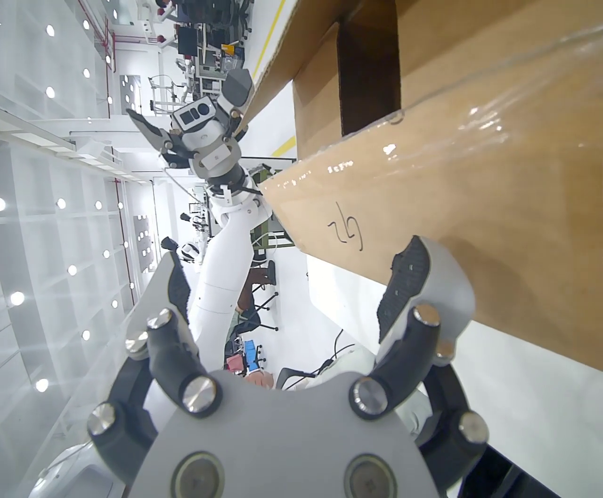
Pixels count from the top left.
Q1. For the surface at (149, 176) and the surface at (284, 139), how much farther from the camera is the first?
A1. My estimate is 4.02m.

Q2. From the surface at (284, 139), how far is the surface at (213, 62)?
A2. ~2.59m

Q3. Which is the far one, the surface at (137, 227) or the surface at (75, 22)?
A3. It's the surface at (137, 227).

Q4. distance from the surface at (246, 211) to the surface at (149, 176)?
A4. 7.49m or so.

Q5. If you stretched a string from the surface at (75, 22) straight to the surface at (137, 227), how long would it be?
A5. ~4.81m

